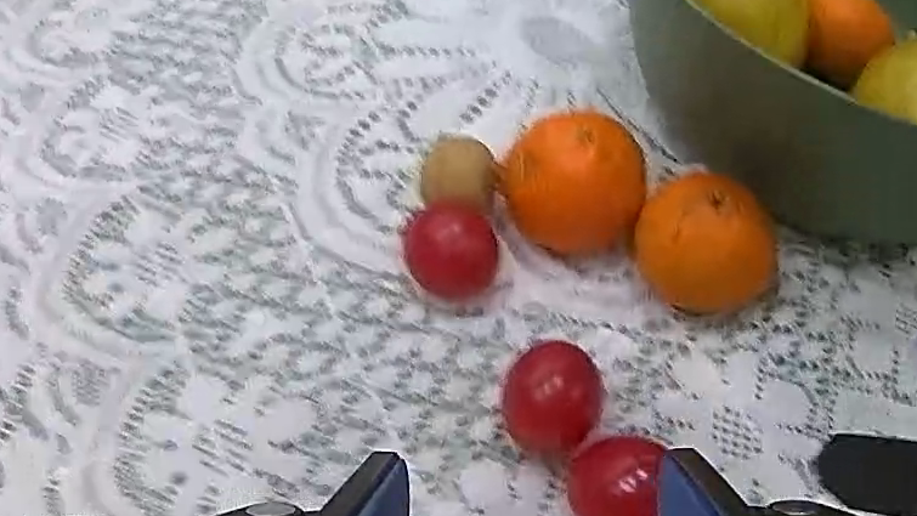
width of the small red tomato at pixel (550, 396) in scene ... 2.9 centimeters
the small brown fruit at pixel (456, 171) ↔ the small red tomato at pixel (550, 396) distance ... 8.4 centimeters
